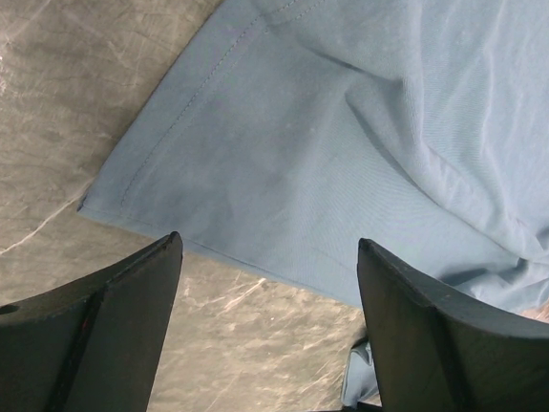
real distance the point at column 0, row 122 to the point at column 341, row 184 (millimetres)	189
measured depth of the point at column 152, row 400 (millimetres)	286
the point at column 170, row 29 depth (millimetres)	160
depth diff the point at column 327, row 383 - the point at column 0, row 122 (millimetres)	255
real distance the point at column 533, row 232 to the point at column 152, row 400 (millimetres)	449
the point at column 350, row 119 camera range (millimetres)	231
